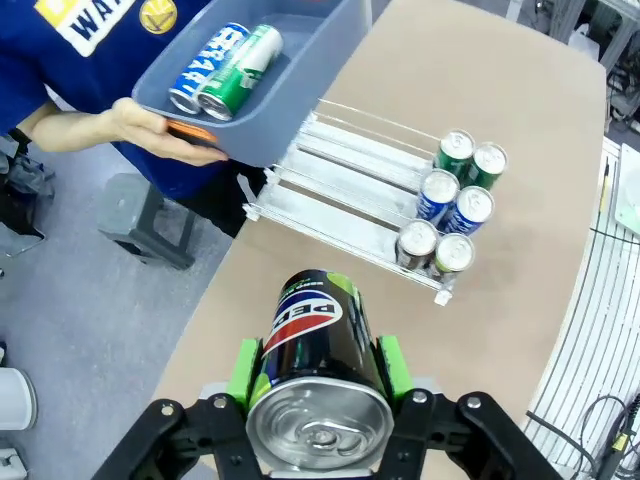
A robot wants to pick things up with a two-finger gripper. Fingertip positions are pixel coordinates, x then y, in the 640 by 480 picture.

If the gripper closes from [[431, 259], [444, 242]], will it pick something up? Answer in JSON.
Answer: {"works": false, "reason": "too_narrow"}

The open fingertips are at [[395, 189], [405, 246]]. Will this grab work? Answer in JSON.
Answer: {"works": false, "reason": "finger_hits_object"}

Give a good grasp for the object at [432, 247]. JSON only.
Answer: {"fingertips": [[448, 230], [467, 281]]}

